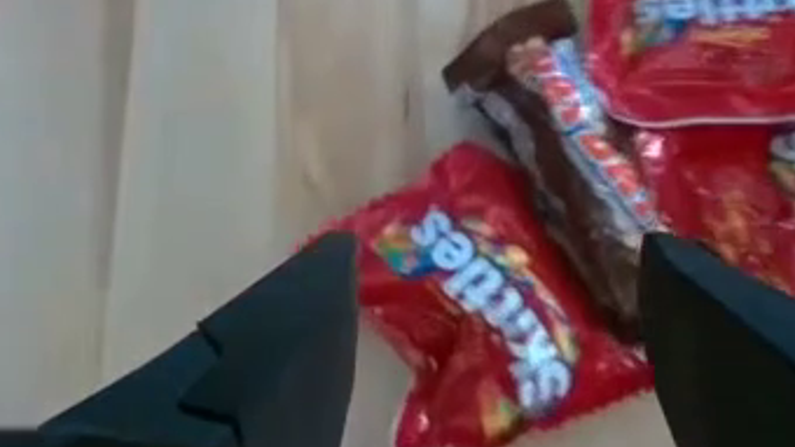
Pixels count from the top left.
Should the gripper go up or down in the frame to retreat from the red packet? up
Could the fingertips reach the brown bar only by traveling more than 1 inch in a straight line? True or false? true
